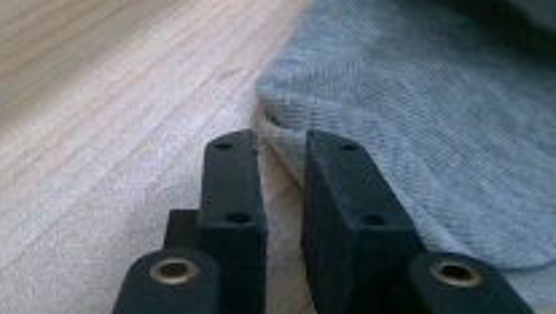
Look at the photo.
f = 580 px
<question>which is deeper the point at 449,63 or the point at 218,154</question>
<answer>The point at 449,63.</answer>
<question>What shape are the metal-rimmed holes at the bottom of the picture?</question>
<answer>Round</answer>
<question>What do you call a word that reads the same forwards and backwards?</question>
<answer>It is called a palindrome.</answer>
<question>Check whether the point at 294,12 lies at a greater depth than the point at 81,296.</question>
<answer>Yes.</answer>
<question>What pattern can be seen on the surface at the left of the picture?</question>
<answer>It has a streaky wood-grain pattern.</answer>
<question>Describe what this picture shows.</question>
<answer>A black two-fingered gripper is positioned at the edge of a piece of grey fabric lying on a light wood-look surface.</answer>
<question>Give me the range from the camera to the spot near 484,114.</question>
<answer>Roughly 117mm.</answer>
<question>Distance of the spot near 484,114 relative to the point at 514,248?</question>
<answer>Roughly 29mm.</answer>
